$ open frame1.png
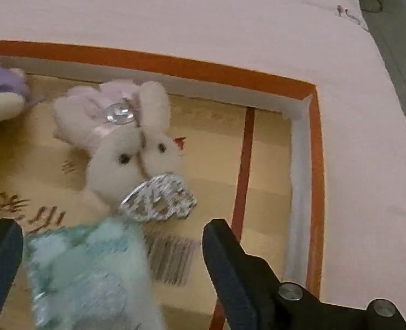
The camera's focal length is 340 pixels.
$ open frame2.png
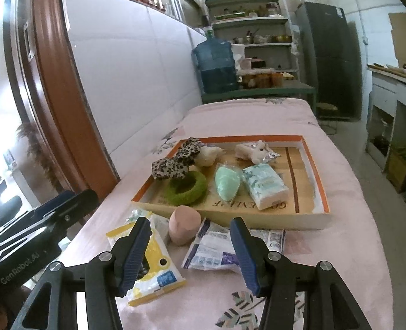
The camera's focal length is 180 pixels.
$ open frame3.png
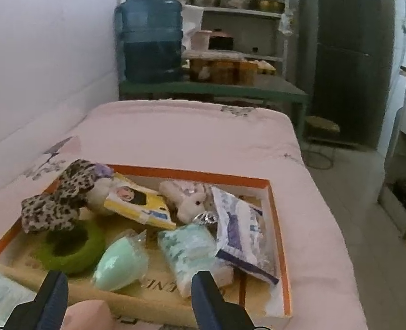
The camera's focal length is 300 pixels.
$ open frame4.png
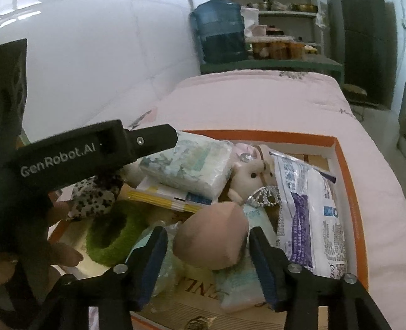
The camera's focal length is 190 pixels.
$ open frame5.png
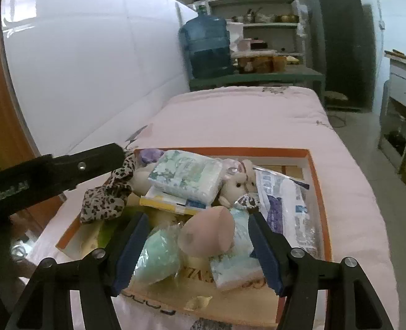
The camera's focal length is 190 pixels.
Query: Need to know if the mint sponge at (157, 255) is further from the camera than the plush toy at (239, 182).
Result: no
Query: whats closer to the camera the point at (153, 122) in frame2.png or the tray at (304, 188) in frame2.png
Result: Pretty sure it's the tray at (304, 188) in frame2.png.
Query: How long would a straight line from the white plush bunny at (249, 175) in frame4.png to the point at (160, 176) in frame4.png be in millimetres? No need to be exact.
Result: The distance is about 77mm.
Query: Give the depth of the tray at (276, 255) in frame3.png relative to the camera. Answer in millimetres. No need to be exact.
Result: The camera is 307mm from the tray at (276, 255) in frame3.png.
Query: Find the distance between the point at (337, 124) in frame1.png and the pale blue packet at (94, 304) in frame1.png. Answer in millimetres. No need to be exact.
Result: Approximately 201mm.
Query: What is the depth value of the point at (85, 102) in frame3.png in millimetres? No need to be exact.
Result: It's roughly 837mm from the lens.
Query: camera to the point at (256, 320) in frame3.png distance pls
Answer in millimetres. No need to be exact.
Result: The camera is 219mm from the point at (256, 320) in frame3.png.
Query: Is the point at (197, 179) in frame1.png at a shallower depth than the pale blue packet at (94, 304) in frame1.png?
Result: no
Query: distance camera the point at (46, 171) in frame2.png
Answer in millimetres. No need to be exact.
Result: Roughly 346mm.
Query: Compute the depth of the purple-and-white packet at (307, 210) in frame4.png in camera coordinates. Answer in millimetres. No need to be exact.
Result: Maybe 119mm.
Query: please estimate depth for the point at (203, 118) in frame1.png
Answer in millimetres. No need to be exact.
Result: The point at (203, 118) in frame1.png sits about 218mm away.
